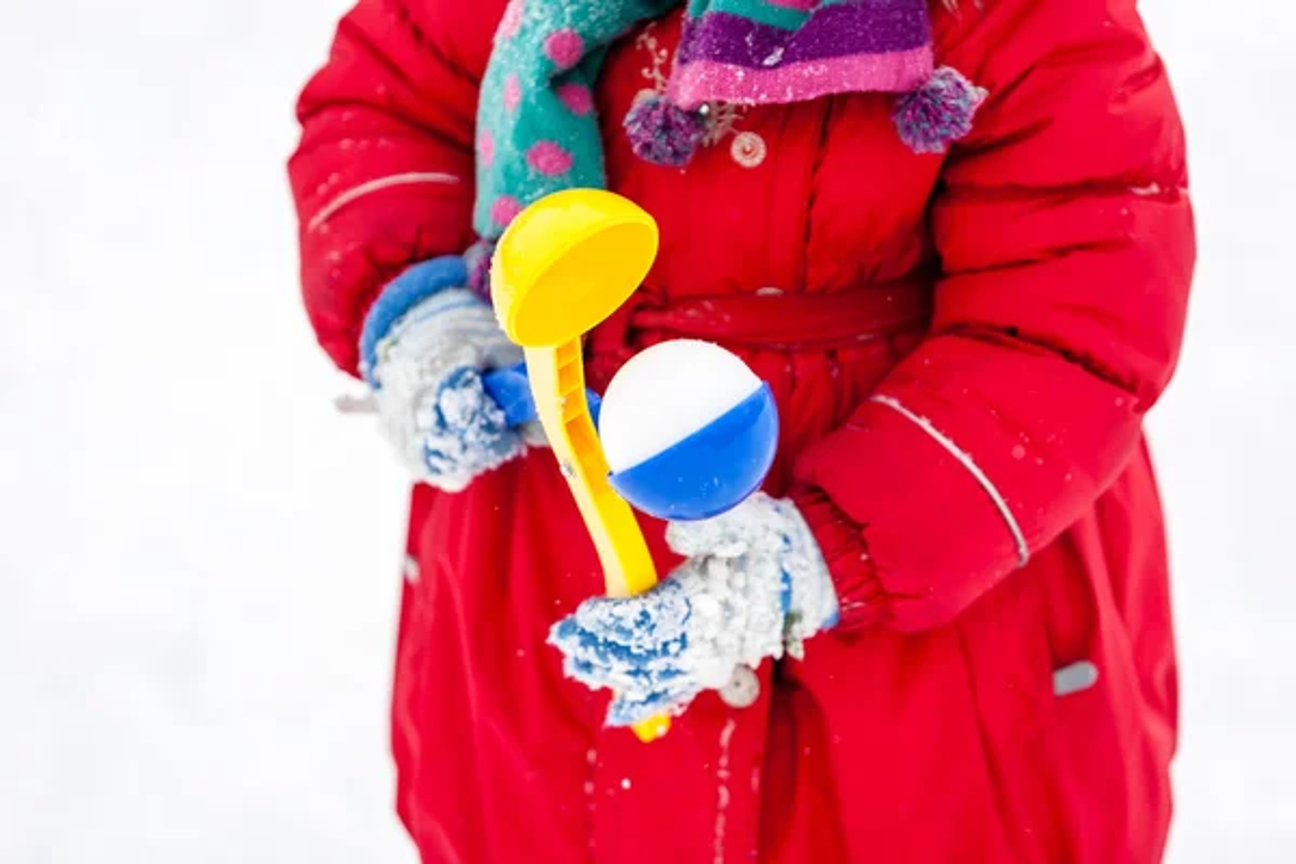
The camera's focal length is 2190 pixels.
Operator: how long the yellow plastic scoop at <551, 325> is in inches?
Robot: Somewhere around 8.4in.
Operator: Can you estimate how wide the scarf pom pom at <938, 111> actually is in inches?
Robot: I'd put it at 1.5in.
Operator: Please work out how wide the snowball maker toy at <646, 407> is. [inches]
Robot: Probably around 3.0in.
